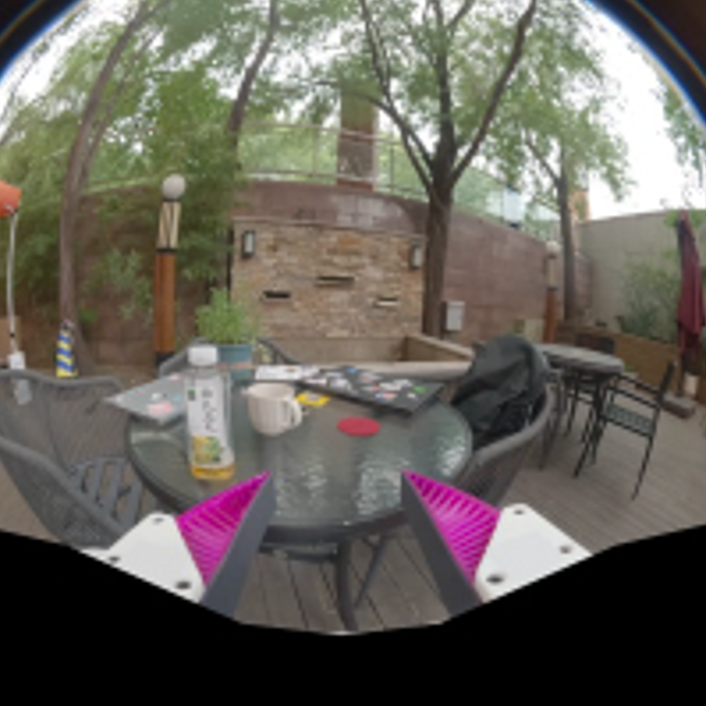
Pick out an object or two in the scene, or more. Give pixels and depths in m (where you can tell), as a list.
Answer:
- brick wall (317, 278)
- yellow label (207, 413): 0.387 m
- round glass patio table (317, 473)
- dark bag (502, 392)
- white cup (271, 406): 0.547 m

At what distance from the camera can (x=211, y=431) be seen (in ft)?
1.29

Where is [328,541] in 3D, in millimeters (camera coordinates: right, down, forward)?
(-29, 235, 335)

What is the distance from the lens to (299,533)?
32.4cm

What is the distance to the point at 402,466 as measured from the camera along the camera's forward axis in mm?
480

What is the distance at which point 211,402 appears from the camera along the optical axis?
38.5 centimetres

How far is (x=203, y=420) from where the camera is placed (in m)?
0.39

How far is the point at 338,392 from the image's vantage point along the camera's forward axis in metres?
0.82

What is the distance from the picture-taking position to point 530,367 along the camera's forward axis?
0.77 m

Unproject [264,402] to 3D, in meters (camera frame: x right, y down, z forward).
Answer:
(-0.161, 0.090, 0.544)

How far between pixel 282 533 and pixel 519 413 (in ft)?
2.24

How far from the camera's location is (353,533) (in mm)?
341
